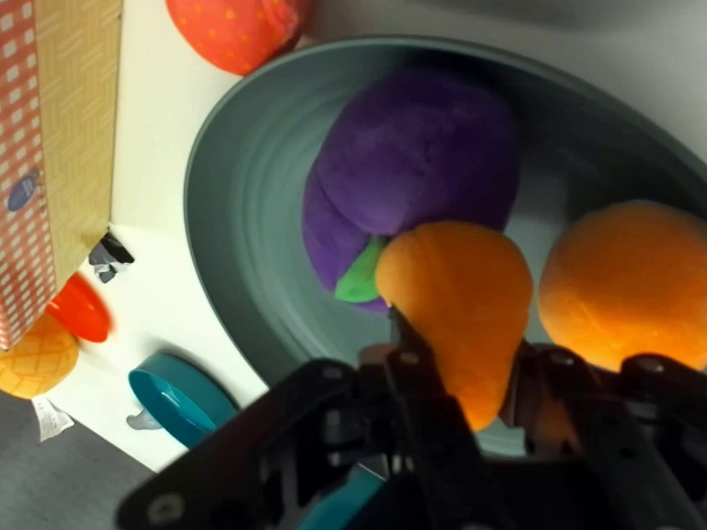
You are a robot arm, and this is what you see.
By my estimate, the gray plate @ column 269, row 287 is 292 millimeters from the camera.
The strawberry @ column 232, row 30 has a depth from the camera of 164 millimeters.
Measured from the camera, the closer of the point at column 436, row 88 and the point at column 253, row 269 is the point at column 436, row 88.
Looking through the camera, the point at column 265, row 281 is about 290 millimeters away.
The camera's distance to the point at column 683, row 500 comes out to 77 millimeters.
